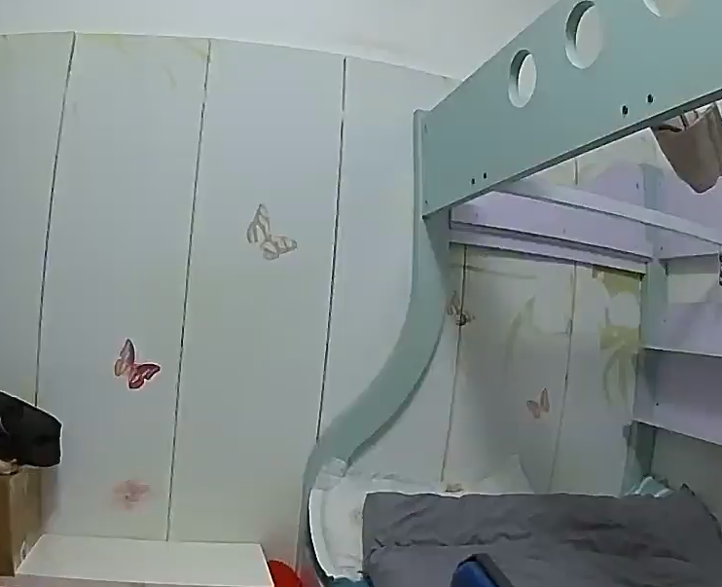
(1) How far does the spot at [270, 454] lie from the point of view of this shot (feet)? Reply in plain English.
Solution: From where the picture was taken, the spot at [270, 454] is about 5.2 ft away.
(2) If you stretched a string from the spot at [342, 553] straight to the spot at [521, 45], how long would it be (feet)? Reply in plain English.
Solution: The real-world distance between the spot at [342, 553] and the spot at [521, 45] is approximately 3.9 ft.
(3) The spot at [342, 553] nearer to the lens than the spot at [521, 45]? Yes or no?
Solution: No.
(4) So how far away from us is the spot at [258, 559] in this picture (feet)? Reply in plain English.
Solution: As far as I can tell, the spot at [258, 559] is 4.7 ft from the camera.
